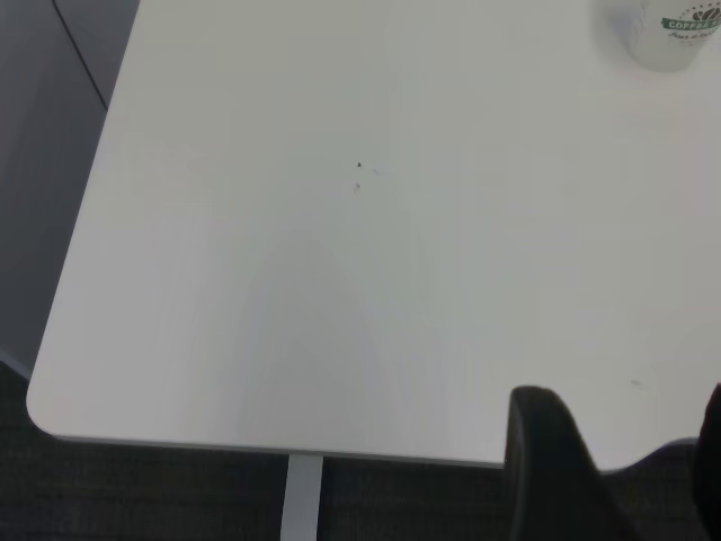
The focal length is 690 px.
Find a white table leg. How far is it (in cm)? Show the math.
Location: (299, 524)
Edge pixels: (285, 496), (318, 500)
Size in the image = sqrt((318 - 285)^2 + (500 - 496)^2) = 33 px
True size: about 5.7 cm
Distance = focal length * true size / size in the image = 690 * 5.7 / 33 = 119.2 cm
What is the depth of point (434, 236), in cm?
53.2
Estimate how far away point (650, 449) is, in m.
0.457
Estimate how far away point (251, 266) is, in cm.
52.3
